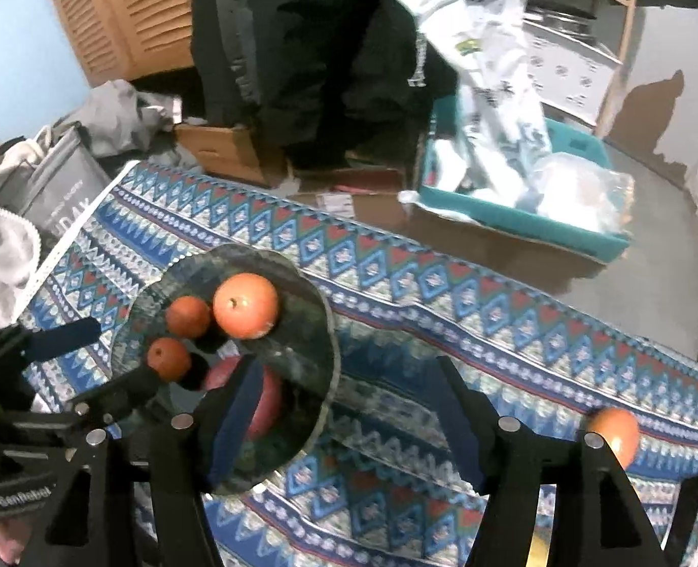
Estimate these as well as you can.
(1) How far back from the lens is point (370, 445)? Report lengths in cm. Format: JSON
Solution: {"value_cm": 22.2}
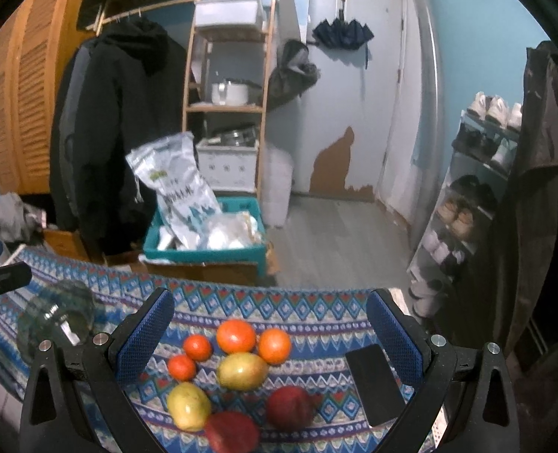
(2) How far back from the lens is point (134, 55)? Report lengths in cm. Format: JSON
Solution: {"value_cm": 50.0}
